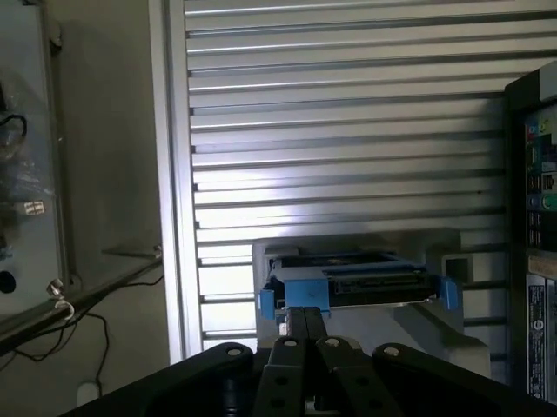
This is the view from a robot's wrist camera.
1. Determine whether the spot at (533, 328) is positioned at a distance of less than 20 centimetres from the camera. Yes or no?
No.
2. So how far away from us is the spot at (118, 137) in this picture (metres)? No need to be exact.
1.19 metres.
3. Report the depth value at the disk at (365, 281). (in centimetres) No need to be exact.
21 centimetres.
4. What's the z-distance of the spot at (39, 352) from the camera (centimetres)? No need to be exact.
124 centimetres.
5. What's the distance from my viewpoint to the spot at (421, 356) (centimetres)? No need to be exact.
10 centimetres.
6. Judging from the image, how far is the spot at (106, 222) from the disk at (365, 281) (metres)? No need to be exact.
1.18 metres.
